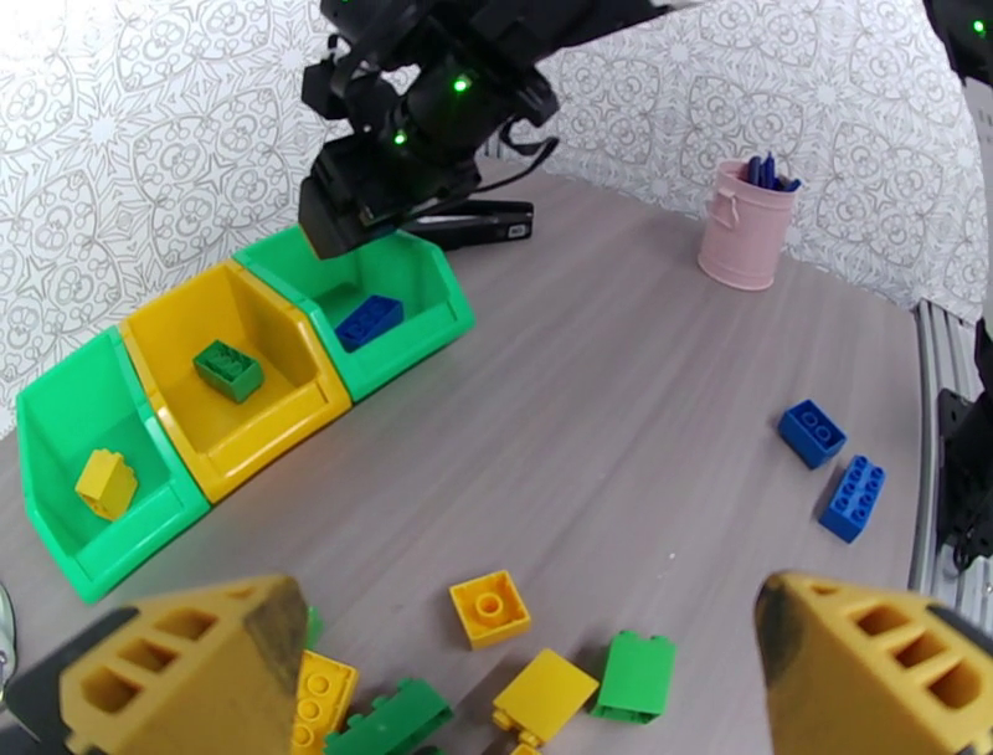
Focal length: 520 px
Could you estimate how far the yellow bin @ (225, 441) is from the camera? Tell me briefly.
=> Depth: 27.8 cm.
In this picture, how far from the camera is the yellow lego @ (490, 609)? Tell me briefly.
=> The depth is 24.8 cm.
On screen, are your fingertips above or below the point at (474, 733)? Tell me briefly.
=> The fingertips appear above the point at (474, 733) in the picture.
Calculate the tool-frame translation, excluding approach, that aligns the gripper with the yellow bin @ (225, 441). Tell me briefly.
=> Move the gripper 18.4 cm left and 8.8 cm down.
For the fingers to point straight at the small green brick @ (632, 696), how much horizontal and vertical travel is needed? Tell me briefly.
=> Jog 4.9 cm right and 14.1 cm down.
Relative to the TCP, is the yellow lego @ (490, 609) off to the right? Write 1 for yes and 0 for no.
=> 0
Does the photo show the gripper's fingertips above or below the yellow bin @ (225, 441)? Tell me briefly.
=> In the photo, the gripper's fingertips are below the yellow bin @ (225, 441).
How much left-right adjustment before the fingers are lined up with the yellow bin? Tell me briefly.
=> That's 18.4 cm left.
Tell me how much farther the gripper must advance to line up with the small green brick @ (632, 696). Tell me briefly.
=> Estimated 4.4 cm.
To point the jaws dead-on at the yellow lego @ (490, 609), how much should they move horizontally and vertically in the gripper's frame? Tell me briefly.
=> It's 1.7 cm left and 14.5 cm down.
